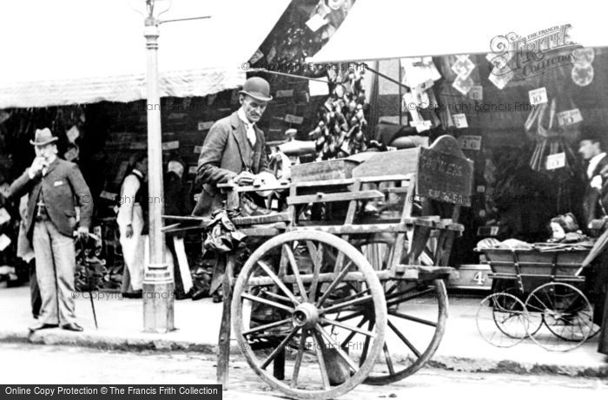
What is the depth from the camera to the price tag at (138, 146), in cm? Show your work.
Edge pixels: (129, 146), (147, 146)
Actual size parallel to the image plane ≈ 26.8 cm
Size in pixels = 147 − 129 = 18 px
Focal length ≈ 860 px
Depth = focal length × actual size ÷ size in pixels = 860 × 26.8 ÷ 18 = 1280.4 cm
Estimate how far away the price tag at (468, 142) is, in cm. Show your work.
Edge pixels: (457, 138), (481, 140)
Actual size parallel to the image plane ≈ 30.3 cm
Size in pixels = √((481 − 457)² + (140 − 138)²) = 24 px
Depth = focal length × actual size ÷ size in pixels = 860 × 30.3 ÷ 24 = 1085.8 cm
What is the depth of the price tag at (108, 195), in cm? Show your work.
Edge pixels: (99, 193), (118, 198)
Actual size parallel to the image plane ≈ 28.5 cm
Size in pixels = √((118 − 99)² + (198 − 193)²) = 20 px
Depth = focal length × actual size ÷ size in pixels = 860 × 28.5 ÷ 20 = 1225.5 cm
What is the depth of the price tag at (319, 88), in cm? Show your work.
Edge pixels: (307, 86), (329, 87)
Actual size parallel to the image plane ≈ 26.1 cm
Size in pixels = √((329 − 307)² + (87 − 86)²) = 22 px
Depth = focal length × actual size ÷ size in pixels = 860 × 26.1 ÷ 22 = 1020.3 cm
